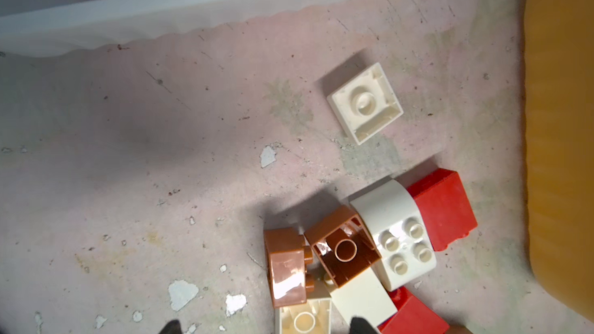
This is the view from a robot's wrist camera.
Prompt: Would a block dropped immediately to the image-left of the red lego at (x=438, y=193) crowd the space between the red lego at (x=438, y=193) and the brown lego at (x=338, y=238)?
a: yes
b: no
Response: a

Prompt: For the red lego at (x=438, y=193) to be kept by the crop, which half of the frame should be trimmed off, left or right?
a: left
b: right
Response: a

